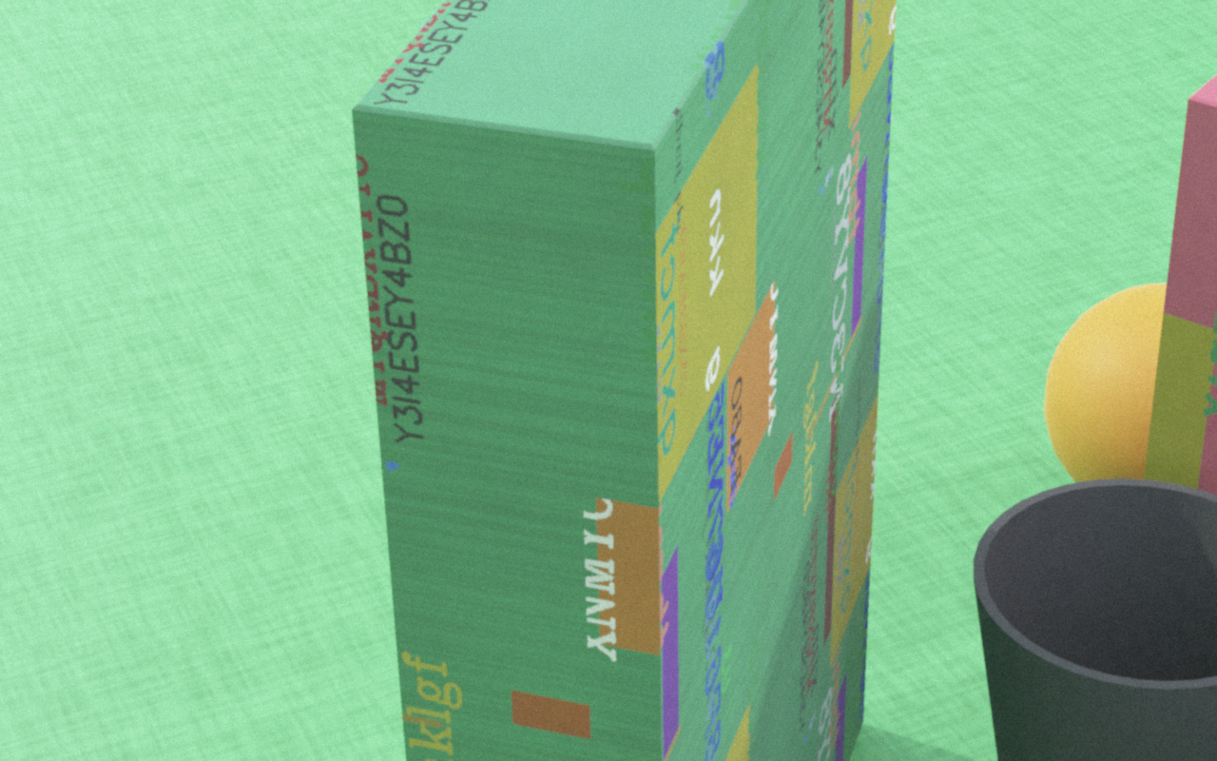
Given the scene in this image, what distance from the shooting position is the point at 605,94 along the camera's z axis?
0.447 m

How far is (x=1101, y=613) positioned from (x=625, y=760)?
25.1 cm

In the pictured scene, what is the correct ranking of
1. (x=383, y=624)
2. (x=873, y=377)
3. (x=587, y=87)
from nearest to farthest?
(x=587, y=87) < (x=873, y=377) < (x=383, y=624)

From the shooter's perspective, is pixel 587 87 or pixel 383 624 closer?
pixel 587 87

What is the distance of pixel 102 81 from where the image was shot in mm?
1096

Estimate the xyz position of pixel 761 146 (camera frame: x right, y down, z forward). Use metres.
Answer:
(0.030, -0.046, 0.506)

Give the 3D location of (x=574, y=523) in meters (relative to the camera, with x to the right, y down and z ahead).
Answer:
(-0.006, 0.026, 0.480)

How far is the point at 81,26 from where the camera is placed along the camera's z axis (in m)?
1.141

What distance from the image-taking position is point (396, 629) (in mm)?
508

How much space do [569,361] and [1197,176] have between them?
0.270 meters

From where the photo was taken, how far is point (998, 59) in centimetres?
109.7

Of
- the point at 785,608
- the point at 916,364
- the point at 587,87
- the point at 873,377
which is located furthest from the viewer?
the point at 916,364

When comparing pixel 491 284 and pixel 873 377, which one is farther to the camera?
pixel 873 377

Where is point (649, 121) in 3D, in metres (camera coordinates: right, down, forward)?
(0.007, -0.044, 0.438)

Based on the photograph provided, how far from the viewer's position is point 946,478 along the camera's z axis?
2.778 ft

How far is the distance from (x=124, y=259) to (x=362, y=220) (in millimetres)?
535

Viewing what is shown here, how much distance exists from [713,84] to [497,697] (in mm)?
131

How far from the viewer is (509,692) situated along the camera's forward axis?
0.508m

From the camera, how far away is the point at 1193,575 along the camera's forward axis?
2.324ft

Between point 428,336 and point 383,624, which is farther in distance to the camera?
point 383,624

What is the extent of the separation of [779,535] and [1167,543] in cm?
16.9

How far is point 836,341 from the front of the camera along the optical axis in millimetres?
615
